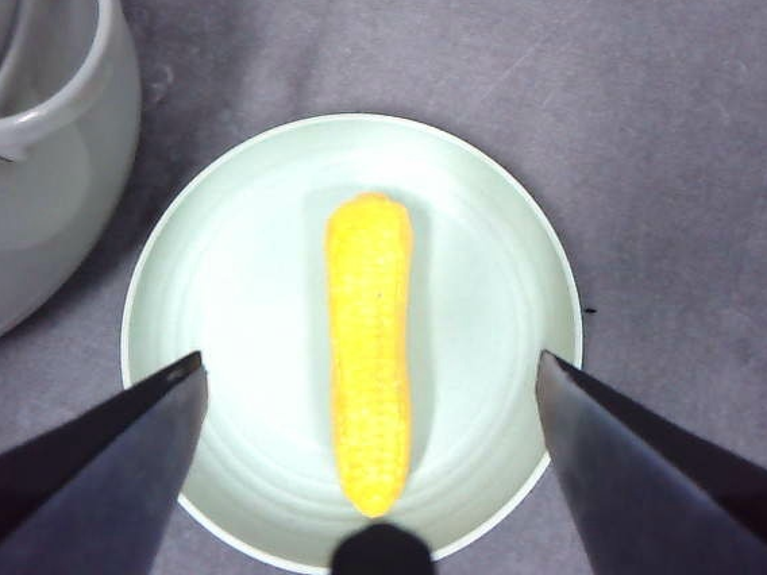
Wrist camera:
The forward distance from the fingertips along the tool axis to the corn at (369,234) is 0.13 m.
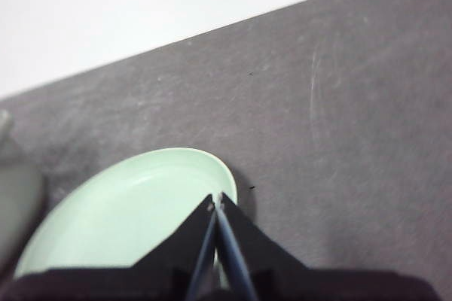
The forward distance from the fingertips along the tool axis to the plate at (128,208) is 0.18 m.
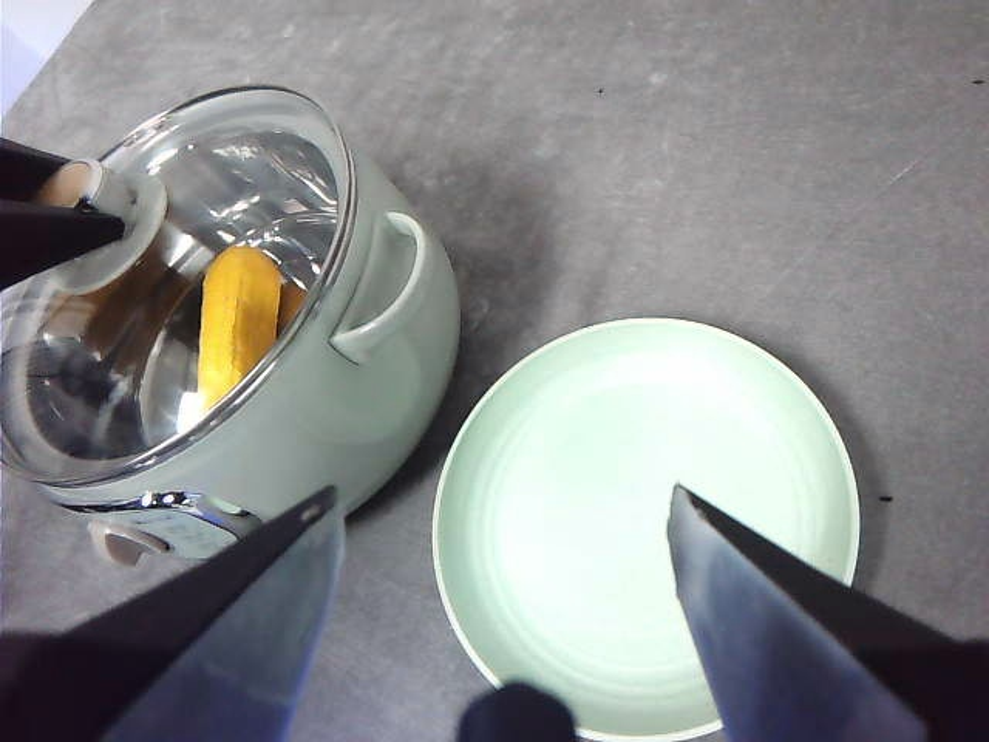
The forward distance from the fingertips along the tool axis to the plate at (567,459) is 0.22 m.
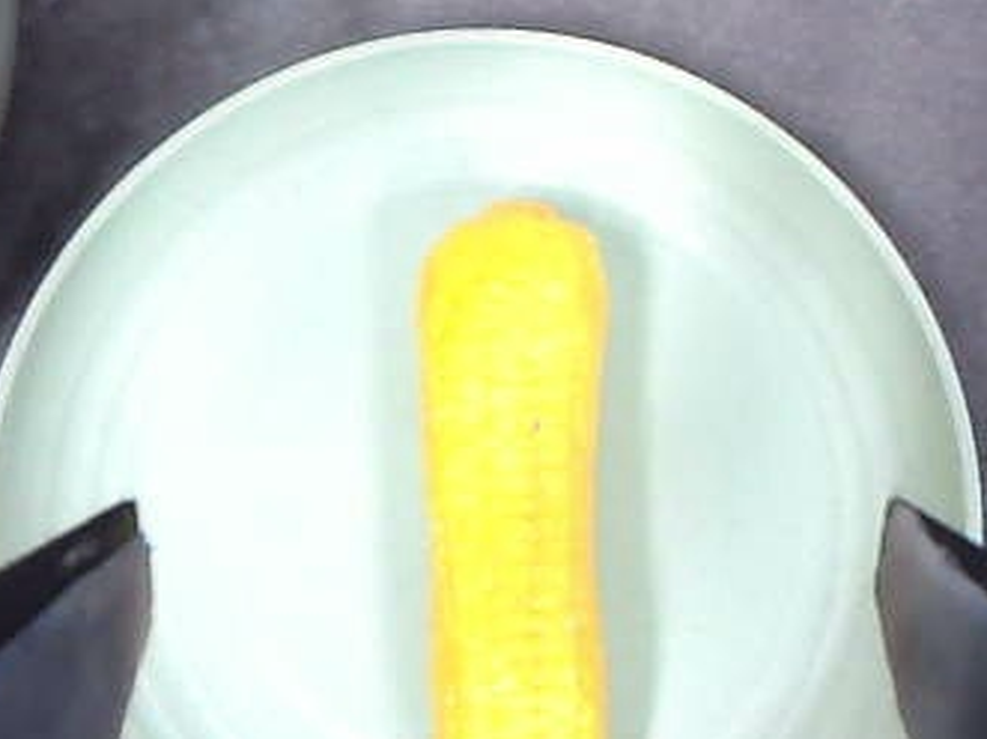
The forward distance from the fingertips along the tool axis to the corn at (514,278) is 0.13 m.
